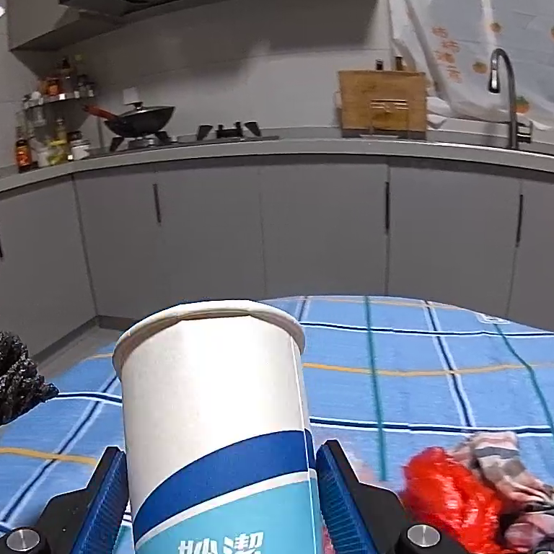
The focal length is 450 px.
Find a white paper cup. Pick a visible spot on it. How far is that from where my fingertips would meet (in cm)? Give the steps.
Where the fingertips would meet: at (220, 464), depth ≈ 12.9 cm
White paper cup: at (216, 446), depth ≈ 9.6 cm
Forward = object depth - fingertip depth = 9.6 - 12.9 = -3.3 cm
Right of the fingertips ≈ -0.1 cm
Down from the fingertips ≈ -1.3 cm
Total distance = sqrt(forward^2 + right^2 + down^2) = sqrt((-3.3)^2 + (-0.1)^2 + (-1.3)^2) = 3.5 cm
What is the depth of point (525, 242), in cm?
109.7
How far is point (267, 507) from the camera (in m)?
0.092
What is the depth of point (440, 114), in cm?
147.9
